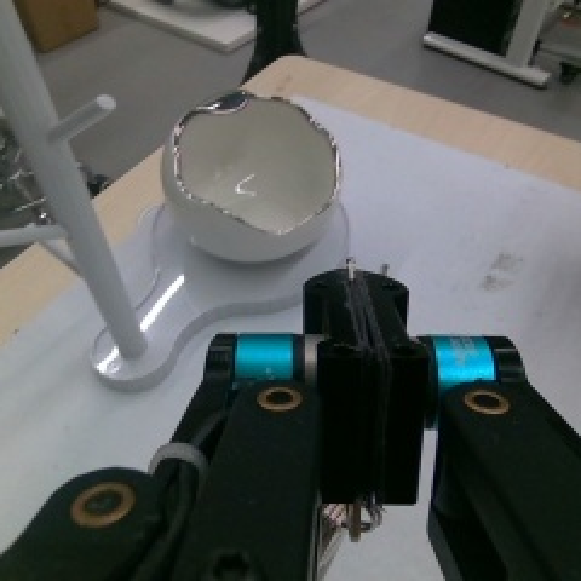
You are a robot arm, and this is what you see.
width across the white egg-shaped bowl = 13.3 cm
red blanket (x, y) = no red blanket in this image
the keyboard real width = keyboard not visible
